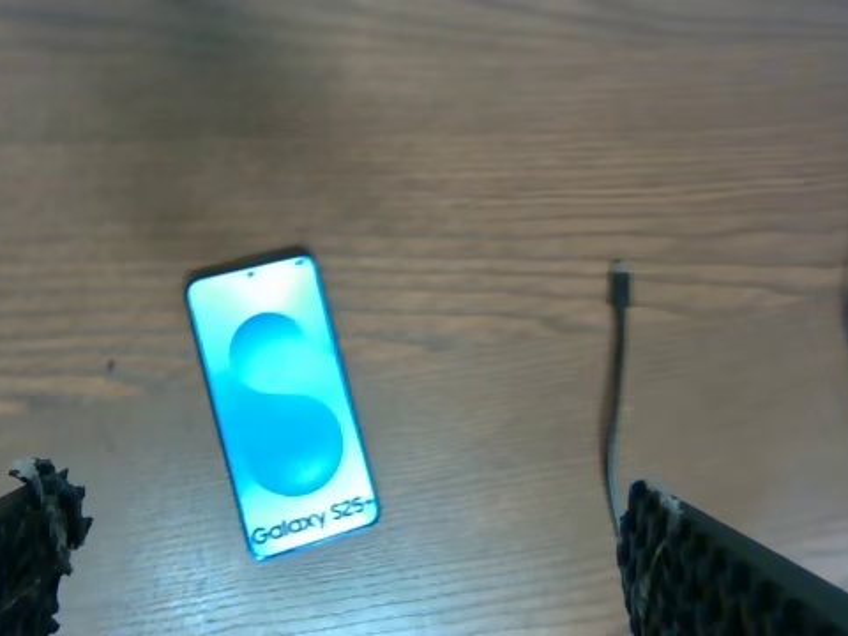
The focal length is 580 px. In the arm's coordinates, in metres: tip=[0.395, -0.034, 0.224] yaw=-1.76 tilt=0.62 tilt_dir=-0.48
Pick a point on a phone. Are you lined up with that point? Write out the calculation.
Phone: at (290, 439)
Where the gripper would land if it went straight down: (271, 434)
Offset right in the image ≈ 0.011 m
Offset up in the image ≈ -0.003 m
Image right, in the arm's axes = (cos(yaw), sin(yaw)) = (cos(-1.76), sin(-1.76)) = (-0.188, -0.982)
Image up, in the arm's axes = (-sin(yaw), cos(yaw)) = (0.982, -0.188)
Move = offset right × image right + offset up × image up = 0.011 × (-0.188, -0.982) + (-0.003) × (0.982, -0.188) = (-0.005, -0.010) m
Target = tip + move = (0.395, -0.034) + (-0.005, -0.010) = (0.390, -0.044) m
Distance to move = √((-0.005)² + (-0.010)²) = 0.011 m
Lined up (within 0.02 m)? 0.011 < 0.02, so yes
